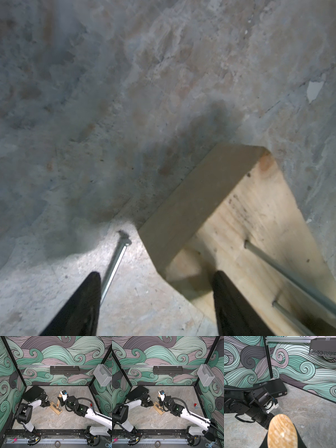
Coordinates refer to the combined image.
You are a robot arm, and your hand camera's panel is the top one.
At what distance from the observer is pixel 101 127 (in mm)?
100

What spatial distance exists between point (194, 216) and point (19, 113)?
96mm

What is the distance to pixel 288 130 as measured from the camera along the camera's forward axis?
15.8cm

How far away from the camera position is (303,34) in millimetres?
147

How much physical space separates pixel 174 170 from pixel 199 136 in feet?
0.089

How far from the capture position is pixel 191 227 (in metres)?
0.090

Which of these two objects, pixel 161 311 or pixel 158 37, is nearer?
pixel 158 37

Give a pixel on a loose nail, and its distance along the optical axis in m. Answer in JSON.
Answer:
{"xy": [112, 266], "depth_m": 0.115}

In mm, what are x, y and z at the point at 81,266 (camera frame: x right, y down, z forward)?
(-51, 54, 107)

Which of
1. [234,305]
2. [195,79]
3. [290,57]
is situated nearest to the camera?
[234,305]

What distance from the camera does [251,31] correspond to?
0.128 m

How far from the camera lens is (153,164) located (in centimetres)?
11.5

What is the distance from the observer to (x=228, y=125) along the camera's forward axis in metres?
0.133

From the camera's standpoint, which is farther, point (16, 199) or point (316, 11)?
point (316, 11)

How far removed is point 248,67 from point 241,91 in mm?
15

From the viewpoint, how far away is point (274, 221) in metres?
0.103

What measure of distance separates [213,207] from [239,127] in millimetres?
71

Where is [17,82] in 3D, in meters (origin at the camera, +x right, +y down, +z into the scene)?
(-0.069, -0.037, 0.082)
